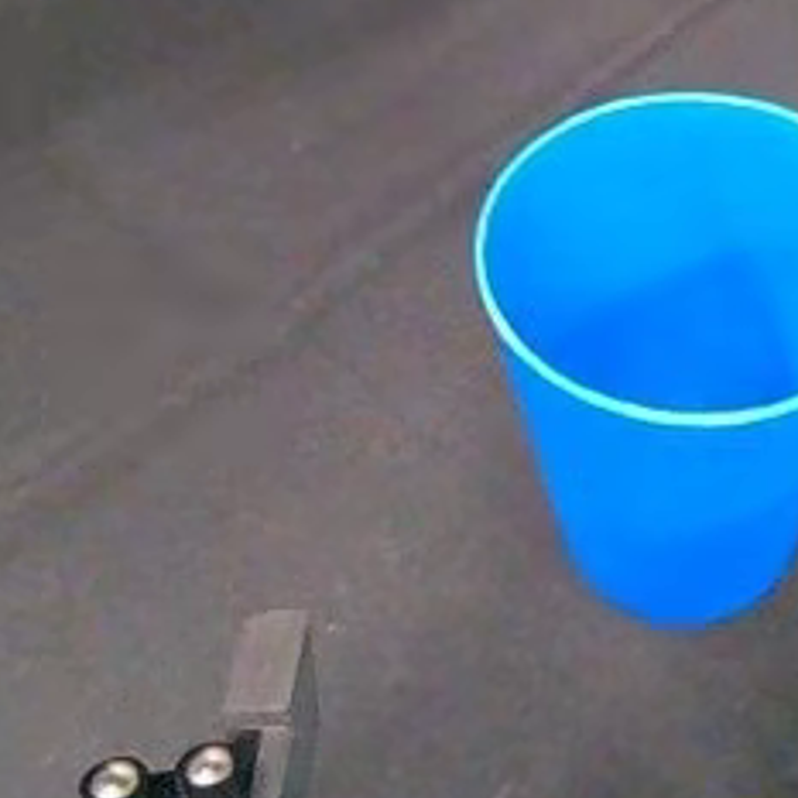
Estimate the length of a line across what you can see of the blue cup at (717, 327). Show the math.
Physical size ~ 8.5 cm
Edges: (640, 97), (794, 558)
Apparent size = sqrt((794 - 640)**2 + (558 - 97)**2) = 486 px
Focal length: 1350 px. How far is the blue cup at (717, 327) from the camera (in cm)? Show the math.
Depth = focal length * physical size / apparent size = 1350 * 8.5 / 486 = 23.6 cm
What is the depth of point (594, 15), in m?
0.362
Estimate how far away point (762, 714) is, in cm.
23.4
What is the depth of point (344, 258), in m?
0.311
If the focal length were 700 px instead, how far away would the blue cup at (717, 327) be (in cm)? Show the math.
Depth = focal length * physical size / apparent size = 700 * 8.5 / 486 = 12.2 cm
